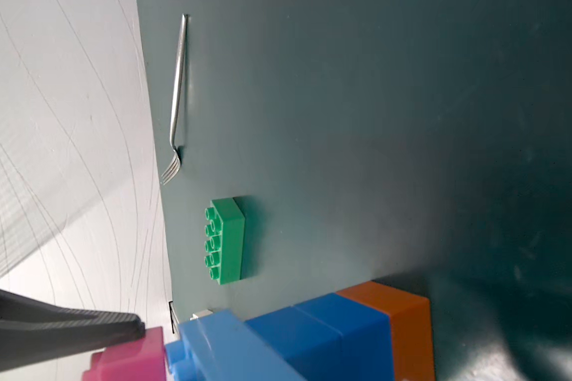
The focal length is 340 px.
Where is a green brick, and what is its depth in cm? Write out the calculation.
Position in the image: (224, 215)
Edges: (224, 283), (225, 198)
Size in pixels = √((225 - 224)² + (283 - 198)²) = 85 px
Actual size ≈ 6.8 cm
Depth = focal length · actual size / size in pixels = 340 · 6.8 / 85 = 27.2 cm
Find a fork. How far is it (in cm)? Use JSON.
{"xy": [174, 114], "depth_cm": 43.6}
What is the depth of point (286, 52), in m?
0.185
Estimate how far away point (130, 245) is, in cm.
77.4
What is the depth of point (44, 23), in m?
0.619
